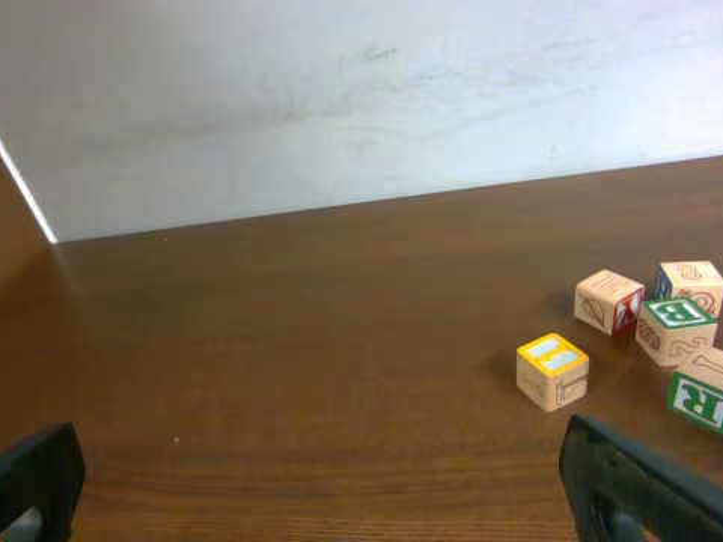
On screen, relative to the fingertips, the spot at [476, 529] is lower.
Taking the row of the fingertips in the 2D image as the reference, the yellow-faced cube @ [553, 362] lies above it.
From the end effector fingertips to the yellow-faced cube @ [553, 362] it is 23.9 cm.
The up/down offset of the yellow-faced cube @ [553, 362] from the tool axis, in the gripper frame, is 10.3 cm down.
